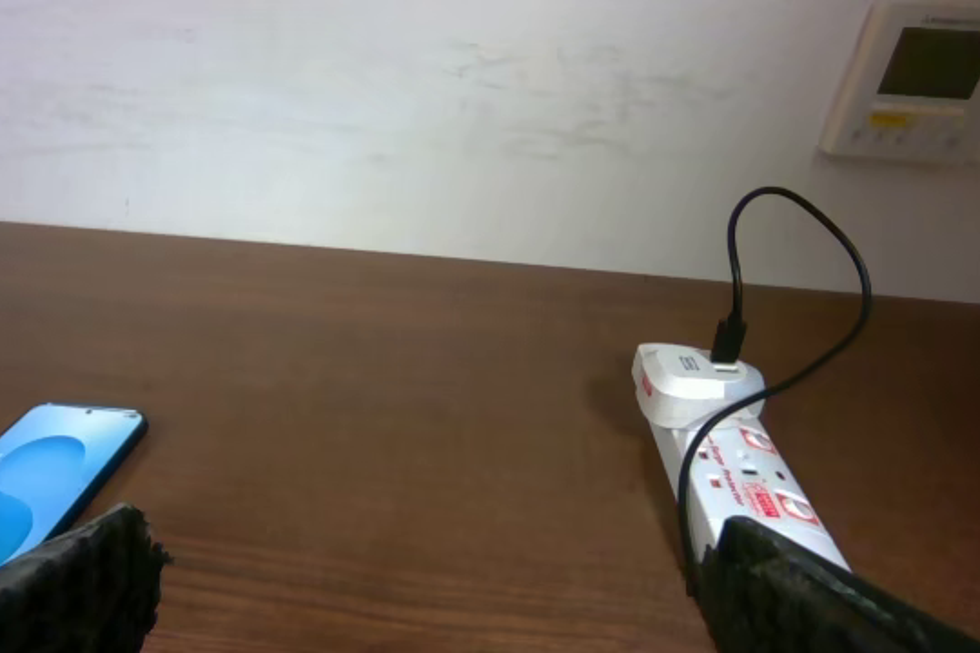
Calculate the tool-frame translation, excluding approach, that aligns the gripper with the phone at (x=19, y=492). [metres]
left 0.217 metres and down 0.134 metres
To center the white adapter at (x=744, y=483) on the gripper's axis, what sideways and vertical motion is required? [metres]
right 0.166 metres and down 0.138 metres
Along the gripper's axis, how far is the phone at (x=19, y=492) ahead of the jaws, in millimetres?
around 165 millimetres
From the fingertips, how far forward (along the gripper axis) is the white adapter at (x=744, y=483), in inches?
around 7.1 inches
